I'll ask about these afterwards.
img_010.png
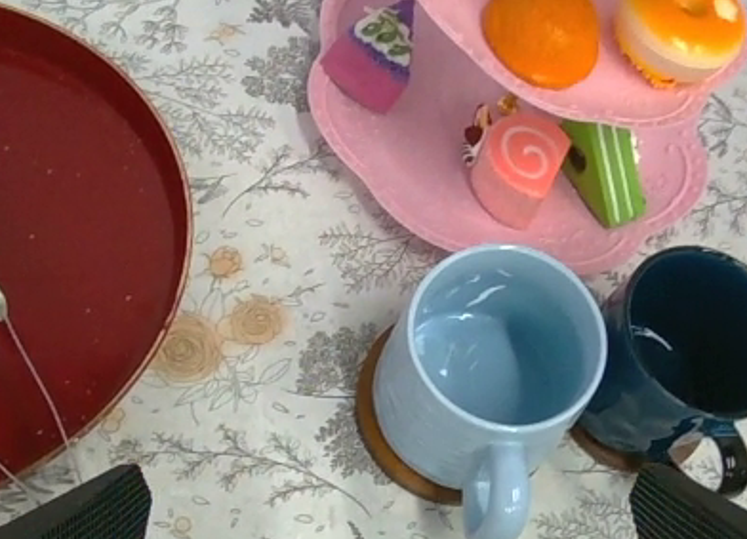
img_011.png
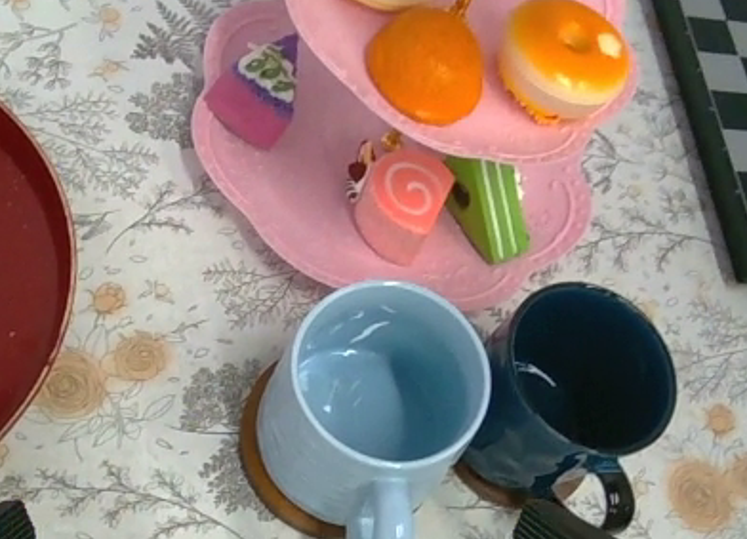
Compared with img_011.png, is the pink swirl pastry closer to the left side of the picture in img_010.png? No
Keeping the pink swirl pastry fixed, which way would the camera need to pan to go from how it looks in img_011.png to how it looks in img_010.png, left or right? Left
